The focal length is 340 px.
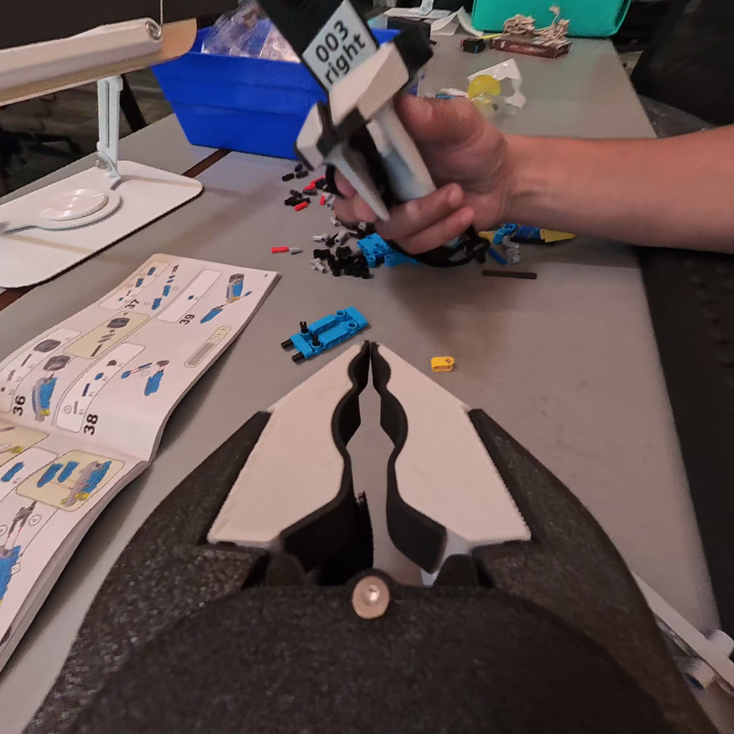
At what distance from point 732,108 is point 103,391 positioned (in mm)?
1423

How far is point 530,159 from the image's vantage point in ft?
0.870

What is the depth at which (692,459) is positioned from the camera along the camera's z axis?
0.188 m

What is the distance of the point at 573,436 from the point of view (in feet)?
0.673

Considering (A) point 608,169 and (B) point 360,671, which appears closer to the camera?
(B) point 360,671

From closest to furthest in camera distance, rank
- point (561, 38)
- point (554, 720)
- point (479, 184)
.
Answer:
point (554, 720), point (479, 184), point (561, 38)

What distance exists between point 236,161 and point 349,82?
15.77 inches

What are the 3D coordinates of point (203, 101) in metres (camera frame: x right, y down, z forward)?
(-0.203, -0.332, 0.442)

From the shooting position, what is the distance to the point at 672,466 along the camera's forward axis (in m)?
0.191

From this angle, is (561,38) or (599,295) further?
(561,38)

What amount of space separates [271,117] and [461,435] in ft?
1.612

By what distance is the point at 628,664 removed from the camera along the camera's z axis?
4.5 centimetres

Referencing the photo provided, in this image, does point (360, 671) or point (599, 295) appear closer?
point (360, 671)

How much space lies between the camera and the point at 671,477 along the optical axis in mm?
187

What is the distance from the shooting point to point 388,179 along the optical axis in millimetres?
224

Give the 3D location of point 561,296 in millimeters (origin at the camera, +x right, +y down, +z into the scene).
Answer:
(167, -60, 287)

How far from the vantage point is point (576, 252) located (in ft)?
1.067

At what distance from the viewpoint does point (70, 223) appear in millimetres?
355

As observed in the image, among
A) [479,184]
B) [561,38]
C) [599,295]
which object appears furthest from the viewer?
[561,38]

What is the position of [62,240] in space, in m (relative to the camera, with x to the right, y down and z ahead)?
(-0.296, -0.123, 0.344)

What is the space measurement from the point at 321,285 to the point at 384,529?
8.14 inches

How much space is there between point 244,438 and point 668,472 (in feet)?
0.767

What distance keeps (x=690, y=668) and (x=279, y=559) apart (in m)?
0.181
